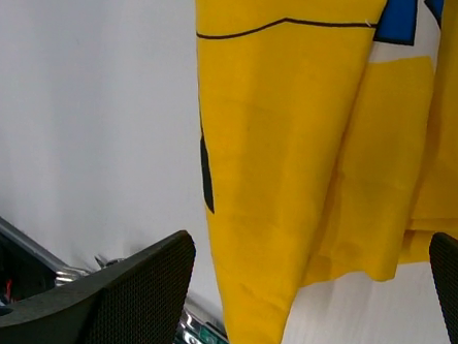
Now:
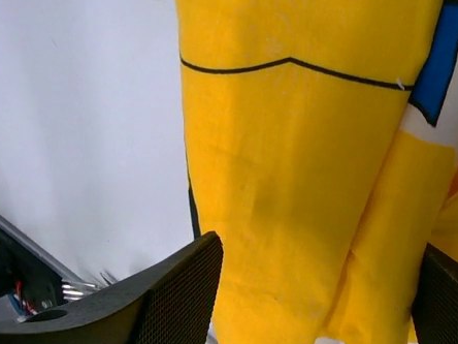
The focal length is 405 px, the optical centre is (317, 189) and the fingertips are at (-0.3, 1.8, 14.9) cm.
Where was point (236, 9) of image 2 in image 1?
out of view
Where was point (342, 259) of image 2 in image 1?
[329, 174]
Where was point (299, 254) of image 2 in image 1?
[292, 177]
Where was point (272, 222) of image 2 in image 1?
[270, 154]
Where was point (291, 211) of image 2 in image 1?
[285, 140]
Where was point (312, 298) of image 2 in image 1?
[304, 215]
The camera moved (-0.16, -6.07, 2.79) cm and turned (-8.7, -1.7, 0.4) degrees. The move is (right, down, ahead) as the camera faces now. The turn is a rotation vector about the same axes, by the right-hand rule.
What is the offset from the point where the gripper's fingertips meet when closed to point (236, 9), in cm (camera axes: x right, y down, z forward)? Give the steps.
Same point in image 1: out of view, so can't triangulate
Depth by eye ≈ 14.3 cm
Right of the camera = (x - centre x) × depth / focal length = (236 - 317) × 14.3 / 405 = -2.9 cm
Down from the camera = (y - centre y) × depth / focal length = (9 - 189) × 14.3 / 405 = -6.4 cm
Offset = (right, down, depth) - fingertips = (-2.9, -6.4, 14.3) - (-0.3, 1.8, 14.9) = (-2.6, -8.2, -0.6) cm
If I closed now, would that point be between the fingertips? no
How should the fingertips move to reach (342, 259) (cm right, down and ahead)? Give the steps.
Same point in image 1: (329, 174)
Lens distortion: small
With the camera's turn undone = (329, 174) rotated by (8.7, 1.7, -0.4) degrees = (341, 111)
Shift in y = 111 - 259 = -148 px
Pixels from centre = 111 - 189 = -78 px
Depth = (focal length × move down - pixels from centre × move ahead) / shift = (405 × (-6.07) - (-78) × 2.79) / (-148) = (-2458.35 - (-217.62)) / (-148) = -2240.73 / (-148) = 15.1 cm
Right of the camera = (x - centre x) × depth / focal length = (342 - 317) × 15.1 / 405 = 0.9 cm
Down from the camera = (y - centre y) × depth / focal length = (259 - 189) × 15.1 / 405 = 2.6 cm
Offset = (right, down, depth) - fingertips = (0.9, 2.6, 15.1) - (-0.3, 1.8, 14.9) = (1.2, 0.8, 0.2) cm
If I closed now, would that point be between the fingertips? yes
